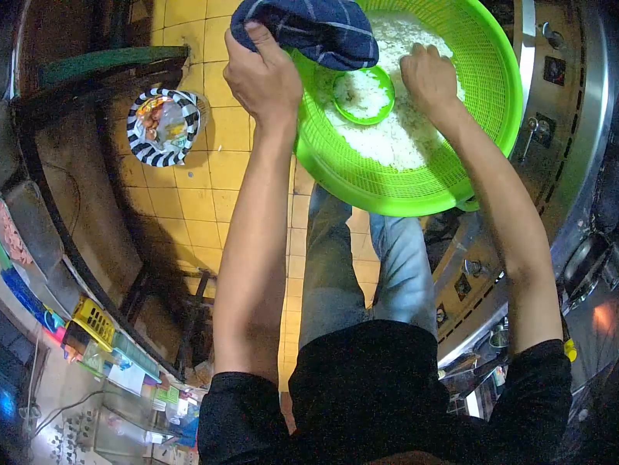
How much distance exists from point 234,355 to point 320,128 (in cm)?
34.4

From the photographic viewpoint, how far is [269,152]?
0.222m

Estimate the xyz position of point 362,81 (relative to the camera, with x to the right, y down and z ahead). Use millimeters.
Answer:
(94, -261, 346)

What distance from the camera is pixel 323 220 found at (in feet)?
2.337

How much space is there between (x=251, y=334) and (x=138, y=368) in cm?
75.0

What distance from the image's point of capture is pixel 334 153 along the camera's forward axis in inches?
14.43

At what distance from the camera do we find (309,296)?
0.593 m

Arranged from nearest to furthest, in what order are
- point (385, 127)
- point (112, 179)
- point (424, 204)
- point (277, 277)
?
point (277, 277)
point (424, 204)
point (385, 127)
point (112, 179)

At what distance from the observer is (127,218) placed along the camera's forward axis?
1073 millimetres

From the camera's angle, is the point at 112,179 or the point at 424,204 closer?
the point at 424,204

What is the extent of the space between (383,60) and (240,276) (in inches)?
17.06

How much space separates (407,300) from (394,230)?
0.236 metres

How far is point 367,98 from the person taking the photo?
363 mm

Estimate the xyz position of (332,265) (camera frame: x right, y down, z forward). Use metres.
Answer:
(0.060, 0.086, 0.629)

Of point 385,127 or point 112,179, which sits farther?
point 112,179

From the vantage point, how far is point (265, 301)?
0.738 feet

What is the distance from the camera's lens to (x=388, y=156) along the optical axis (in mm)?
402

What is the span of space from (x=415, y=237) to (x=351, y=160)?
33.4 centimetres

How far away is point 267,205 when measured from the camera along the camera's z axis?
0.227 metres

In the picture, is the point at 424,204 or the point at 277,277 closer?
the point at 277,277

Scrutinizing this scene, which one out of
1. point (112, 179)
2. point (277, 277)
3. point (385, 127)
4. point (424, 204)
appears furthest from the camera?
point (112, 179)

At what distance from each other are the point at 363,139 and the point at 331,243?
32.8cm

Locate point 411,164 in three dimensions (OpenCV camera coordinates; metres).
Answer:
(0.184, -0.122, 0.391)
